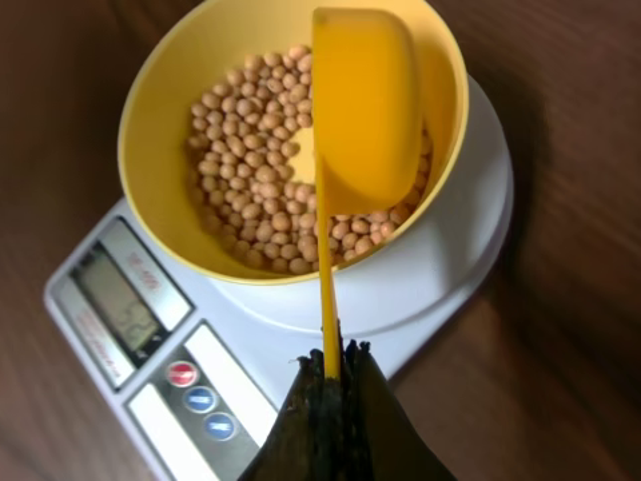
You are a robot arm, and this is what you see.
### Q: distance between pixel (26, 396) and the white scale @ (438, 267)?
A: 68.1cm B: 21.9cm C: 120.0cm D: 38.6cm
B

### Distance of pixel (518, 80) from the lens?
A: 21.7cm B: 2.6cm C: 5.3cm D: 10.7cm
A

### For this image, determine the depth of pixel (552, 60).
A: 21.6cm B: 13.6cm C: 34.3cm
A

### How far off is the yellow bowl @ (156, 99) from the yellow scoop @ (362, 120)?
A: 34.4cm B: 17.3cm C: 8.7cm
C

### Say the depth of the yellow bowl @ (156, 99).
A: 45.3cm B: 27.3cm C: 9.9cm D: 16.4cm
D

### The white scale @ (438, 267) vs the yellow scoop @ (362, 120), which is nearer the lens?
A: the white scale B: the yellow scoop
B

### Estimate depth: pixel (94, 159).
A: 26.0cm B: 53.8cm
A

